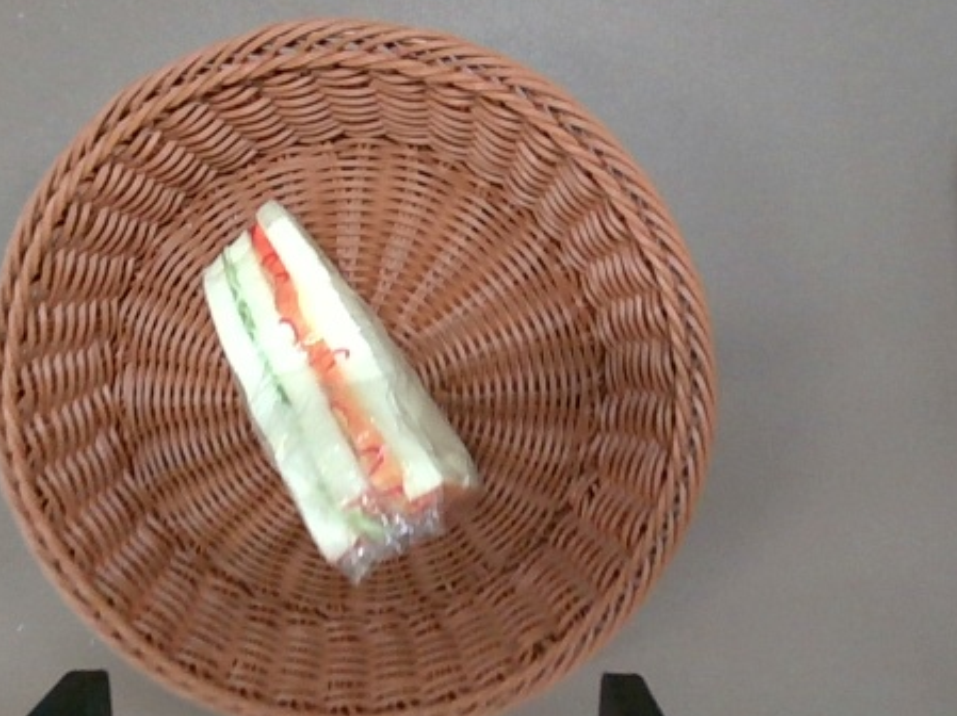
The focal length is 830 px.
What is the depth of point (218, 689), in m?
0.357
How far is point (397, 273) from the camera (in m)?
0.352
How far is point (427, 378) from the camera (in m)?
0.363
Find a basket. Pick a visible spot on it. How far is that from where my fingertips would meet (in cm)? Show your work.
Where the fingertips would meet: pixel (362, 685), depth ~ 16.3 cm
Basket: pixel (518, 258), depth ~ 35.3 cm
Forward = object depth - fingertip depth = 35.3 - 16.3 = 19.0 cm
Right of the fingertips ~ 5.3 cm
Down from the fingertips ~ -12.1 cm
Total distance = sqrt(forward**2 + right**2 + down**2) = sqrt(19.0**2 + 5.3**2 + (-12.1)**2) = 23.1 cm
